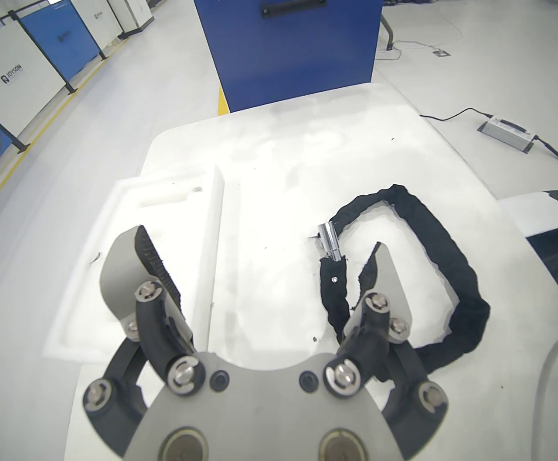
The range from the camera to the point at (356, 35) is 46.1 centimetres.
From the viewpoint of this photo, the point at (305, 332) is 23.1 centimetres away.
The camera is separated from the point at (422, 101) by 139.7 centimetres.
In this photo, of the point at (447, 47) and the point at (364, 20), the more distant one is the point at (447, 47).
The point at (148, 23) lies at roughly 441.6 centimetres from the camera.
